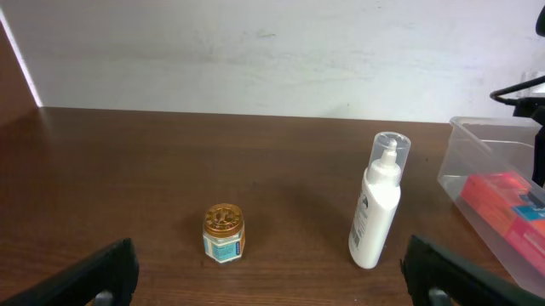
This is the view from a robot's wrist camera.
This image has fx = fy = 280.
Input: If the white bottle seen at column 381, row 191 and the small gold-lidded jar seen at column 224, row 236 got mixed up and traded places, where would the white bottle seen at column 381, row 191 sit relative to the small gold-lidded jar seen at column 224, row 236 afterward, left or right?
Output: Left
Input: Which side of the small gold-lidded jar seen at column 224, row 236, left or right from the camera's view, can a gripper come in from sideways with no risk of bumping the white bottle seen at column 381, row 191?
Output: Left
